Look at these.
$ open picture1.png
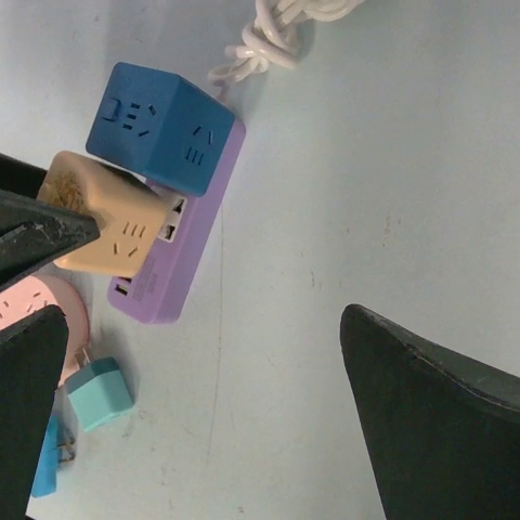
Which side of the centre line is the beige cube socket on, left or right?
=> left
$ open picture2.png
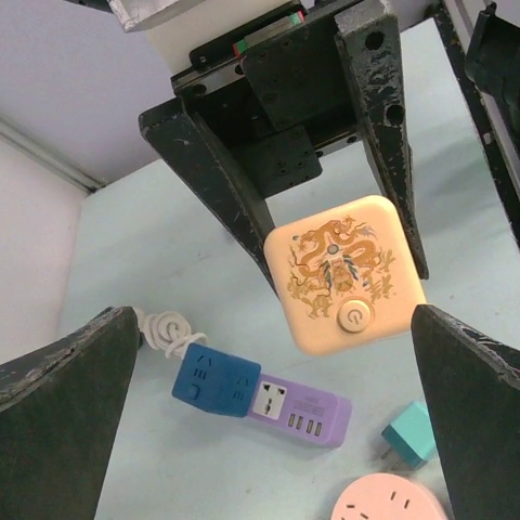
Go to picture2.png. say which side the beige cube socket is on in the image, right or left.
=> right
